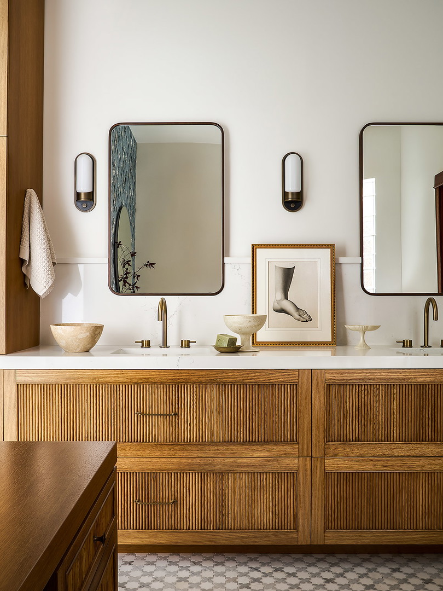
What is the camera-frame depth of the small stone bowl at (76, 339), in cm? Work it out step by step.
Opposite edges: (50, 326), (104, 326)
True span across the view ≈ 24.8 cm
Span in pixels = 104 - 50 = 54 px
Focal length ≈ 500 px
Depth = focal length × true span / span in pixels = 500 × 24.8 / 54 = 229.6 cm
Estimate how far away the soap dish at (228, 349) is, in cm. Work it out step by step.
Opposite edges: (213, 347), (241, 347)
True span across the view ≈ 13.0 cm
Span in pixels = 241 - 213 = 28 px
Depth = focal length × true span / span in pixels = 500 × 13.0 / 28 = 232.1 cm
